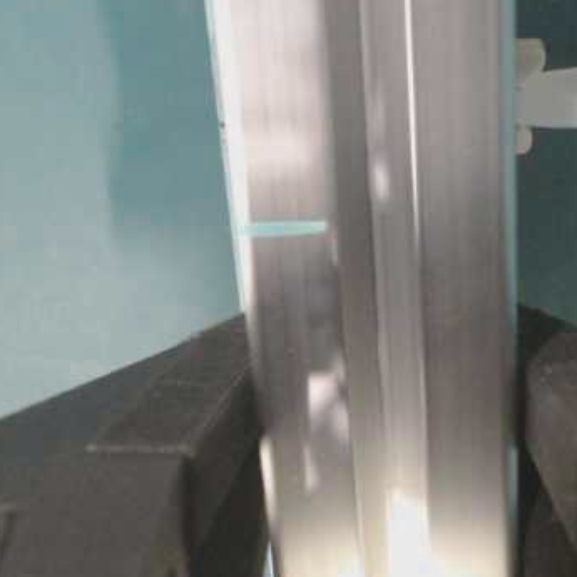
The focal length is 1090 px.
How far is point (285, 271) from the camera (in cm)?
11.8
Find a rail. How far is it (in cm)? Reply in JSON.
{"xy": [375, 54], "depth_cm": 11.2}
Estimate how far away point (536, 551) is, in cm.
12.7
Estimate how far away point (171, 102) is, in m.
0.174
